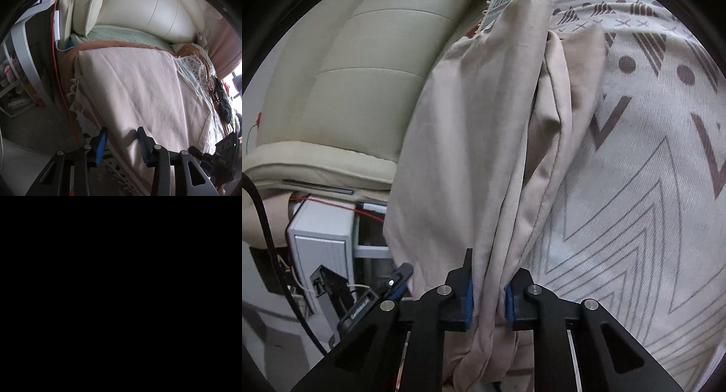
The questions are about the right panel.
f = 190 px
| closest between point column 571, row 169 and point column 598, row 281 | point column 598, row 281 |
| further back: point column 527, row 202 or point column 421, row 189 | point column 421, row 189 |
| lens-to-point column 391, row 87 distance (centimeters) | 34 |
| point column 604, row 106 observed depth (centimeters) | 8 |
